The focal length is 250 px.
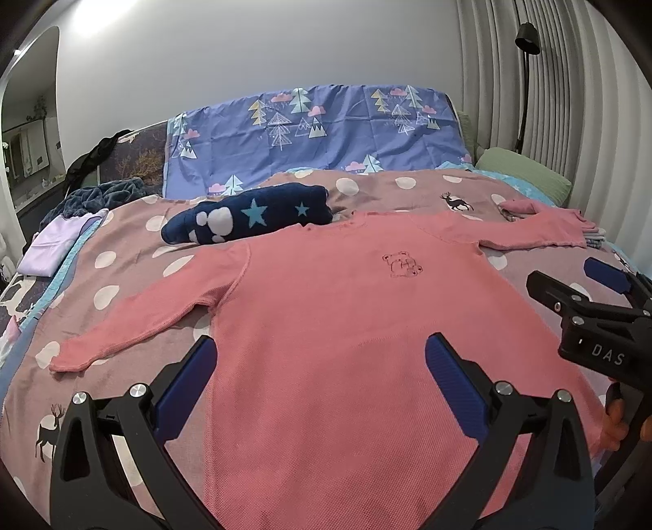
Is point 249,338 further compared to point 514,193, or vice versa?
point 514,193

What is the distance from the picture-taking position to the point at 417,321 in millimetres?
259

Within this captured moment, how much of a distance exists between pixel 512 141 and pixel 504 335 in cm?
140.6

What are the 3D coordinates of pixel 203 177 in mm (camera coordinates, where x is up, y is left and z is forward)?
(372, 509, 944)

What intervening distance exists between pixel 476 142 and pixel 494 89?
0.40 meters

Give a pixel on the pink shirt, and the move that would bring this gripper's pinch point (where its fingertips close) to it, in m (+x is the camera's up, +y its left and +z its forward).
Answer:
(346, 318), offset (-0.025, -0.027, 0.143)

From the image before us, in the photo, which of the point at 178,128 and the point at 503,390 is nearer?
the point at 503,390

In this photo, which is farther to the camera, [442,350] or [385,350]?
[385,350]

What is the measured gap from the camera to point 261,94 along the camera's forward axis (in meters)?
0.95

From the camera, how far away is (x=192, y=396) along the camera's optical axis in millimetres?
81

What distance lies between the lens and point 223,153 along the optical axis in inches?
38.52

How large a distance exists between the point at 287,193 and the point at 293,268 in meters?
0.19

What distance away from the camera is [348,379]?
0.21 m

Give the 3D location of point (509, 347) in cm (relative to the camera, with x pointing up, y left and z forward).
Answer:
(-8.9, -20.2, 20.5)

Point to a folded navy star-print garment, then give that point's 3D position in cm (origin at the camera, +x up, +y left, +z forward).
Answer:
[248,217], at (9.4, 14.9, 48.4)

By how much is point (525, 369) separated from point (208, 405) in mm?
316

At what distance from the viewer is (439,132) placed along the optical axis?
3.458 ft

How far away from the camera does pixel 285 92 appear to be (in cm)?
96.2

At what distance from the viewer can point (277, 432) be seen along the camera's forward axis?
171 mm
